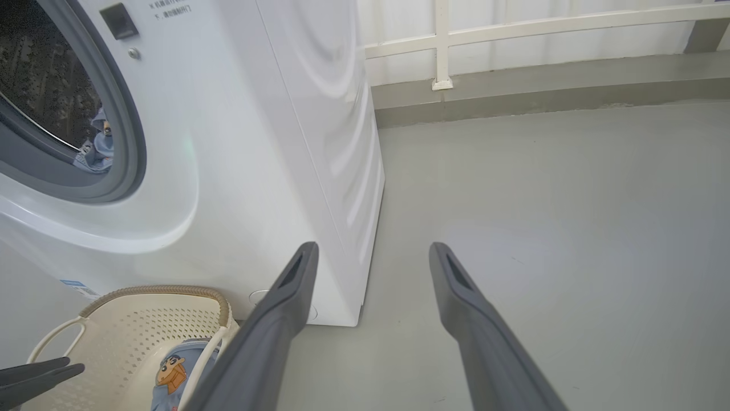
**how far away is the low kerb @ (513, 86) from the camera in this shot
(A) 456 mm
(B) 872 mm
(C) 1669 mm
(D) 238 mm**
B

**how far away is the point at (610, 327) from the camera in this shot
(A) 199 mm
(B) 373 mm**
B

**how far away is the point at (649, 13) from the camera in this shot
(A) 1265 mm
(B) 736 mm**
B

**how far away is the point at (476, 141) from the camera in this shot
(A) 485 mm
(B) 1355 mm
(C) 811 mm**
C

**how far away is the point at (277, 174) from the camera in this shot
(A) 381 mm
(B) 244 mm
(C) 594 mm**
B

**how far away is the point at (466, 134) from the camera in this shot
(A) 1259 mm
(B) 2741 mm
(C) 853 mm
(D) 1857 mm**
C

